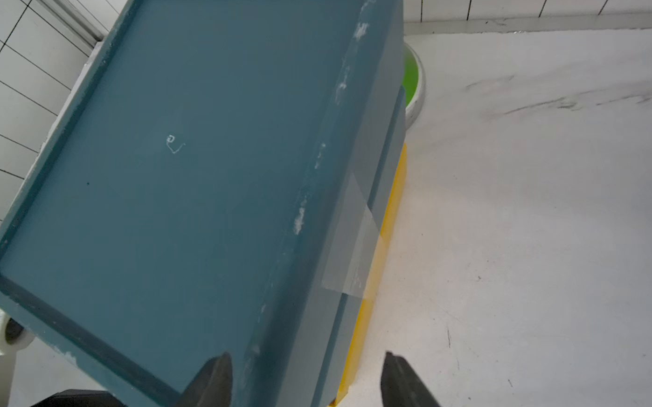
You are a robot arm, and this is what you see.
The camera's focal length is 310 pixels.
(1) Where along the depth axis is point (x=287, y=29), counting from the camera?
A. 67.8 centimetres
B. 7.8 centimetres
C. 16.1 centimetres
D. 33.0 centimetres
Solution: C. 16.1 centimetres
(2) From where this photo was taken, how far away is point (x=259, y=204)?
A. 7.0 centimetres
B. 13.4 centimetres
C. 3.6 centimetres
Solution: B. 13.4 centimetres
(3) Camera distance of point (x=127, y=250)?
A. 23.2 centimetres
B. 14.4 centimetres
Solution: B. 14.4 centimetres
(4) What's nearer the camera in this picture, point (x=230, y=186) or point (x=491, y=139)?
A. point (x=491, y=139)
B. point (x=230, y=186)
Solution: B. point (x=230, y=186)
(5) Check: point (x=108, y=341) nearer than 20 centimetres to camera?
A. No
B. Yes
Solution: B. Yes
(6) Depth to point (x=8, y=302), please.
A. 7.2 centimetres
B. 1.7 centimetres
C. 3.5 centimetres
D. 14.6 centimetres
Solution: D. 14.6 centimetres
